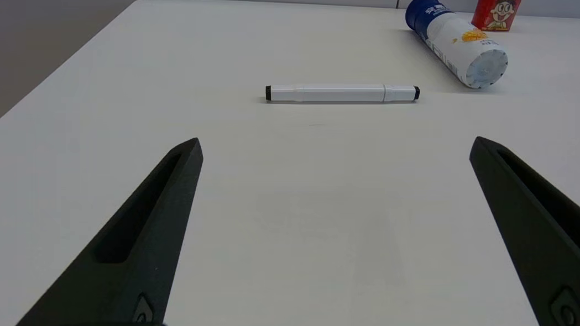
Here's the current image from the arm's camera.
> Is it more than 10 cm from the camera to the surface at (53, 309)?
no
> Is it more than 9.4 cm from the camera to the surface at (199, 220)?
yes
> Is it more than 44 cm from the camera to the surface at (417, 235)?
no
> Is it more than 60 cm from the camera to the surface at (431, 26)?
no
> Is it more than 30 cm from the camera to the surface at (265, 269)?
no
